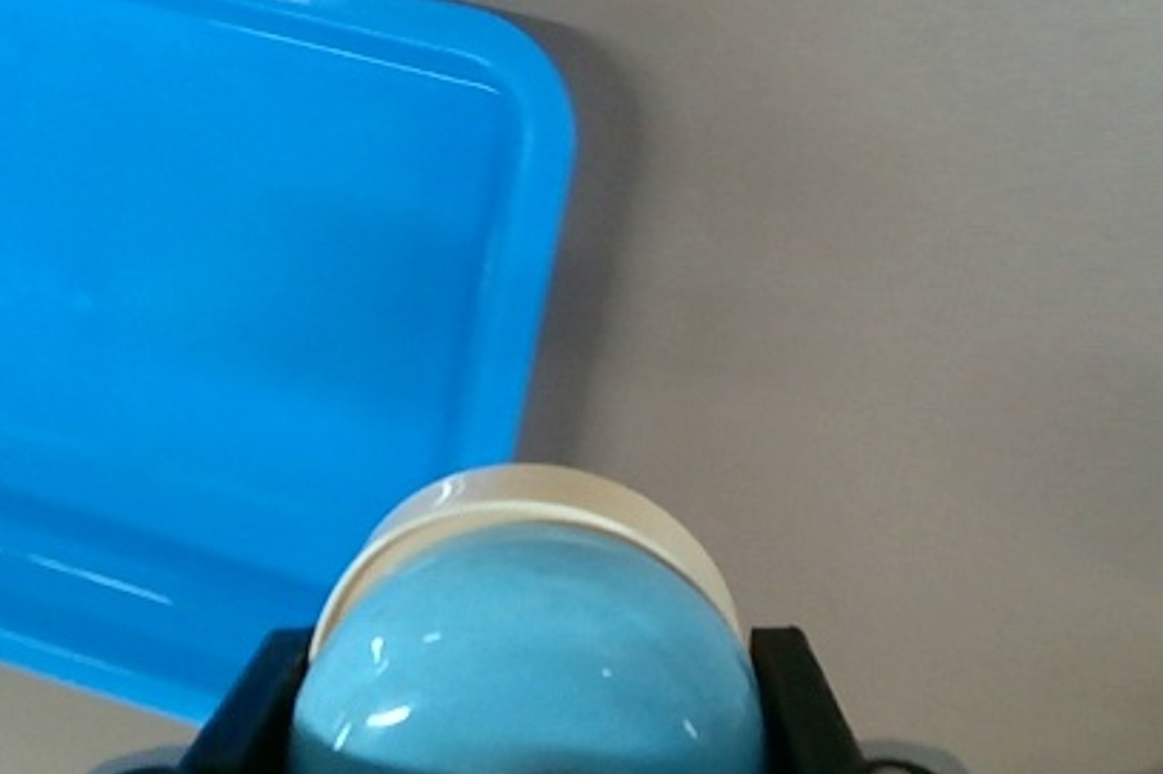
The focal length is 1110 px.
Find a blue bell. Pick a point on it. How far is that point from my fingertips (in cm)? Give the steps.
Where the fingertips would meet: pixel (536, 672), depth: about 16.4 cm
Blue bell: pixel (527, 738), depth: about 11.7 cm
Ahead = object depth - fingertip depth = 11.7 - 16.4 = -4.7 cm
Right of the fingertips: about 0.2 cm
Down from the fingertips: about -1.0 cm
Distance = sqrt(ahead^2 + right^2 + down^2) = sqrt((-4.7)^2 + 0.2^2 + (-1.0)^2) = 4.8 cm
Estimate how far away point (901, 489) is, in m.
0.354
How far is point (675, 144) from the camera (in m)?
0.341
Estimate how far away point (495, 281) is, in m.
0.341
